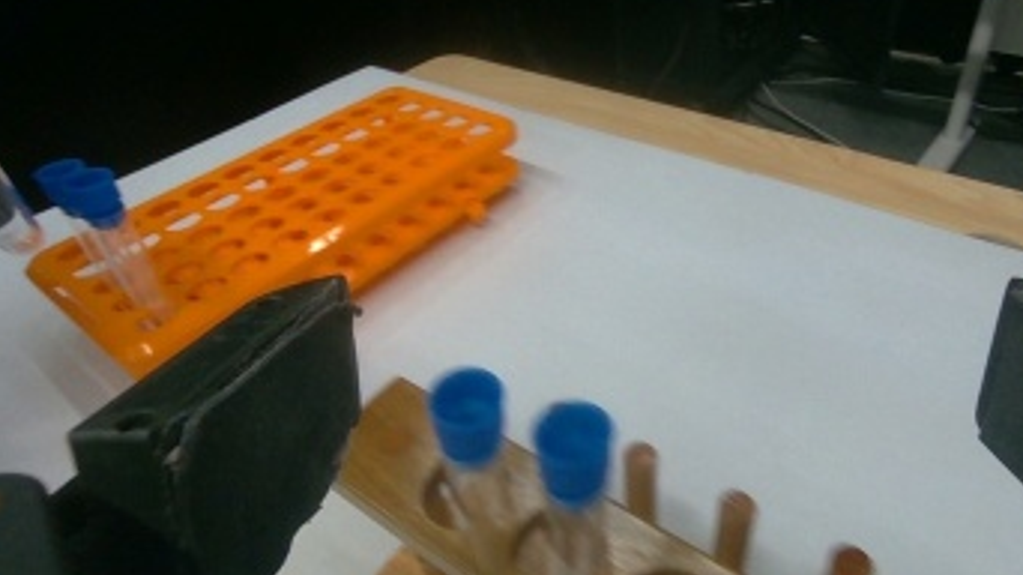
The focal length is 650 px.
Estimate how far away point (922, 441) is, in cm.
26.5
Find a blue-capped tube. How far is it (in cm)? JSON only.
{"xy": [572, 429], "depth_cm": 13.0}
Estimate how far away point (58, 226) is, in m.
0.44
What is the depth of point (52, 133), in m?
0.93
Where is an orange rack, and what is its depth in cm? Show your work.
Pixel: (342, 196)
Opposite edges: (80, 328), (510, 123)
Apparent span = √((510 - 80)² + (328 - 123)²) = 476 px
Real span ≈ 24.0 cm
Distance from the camera = focal length · real span / apparent span = 650 · 24.0 / 476 = 32.8 cm
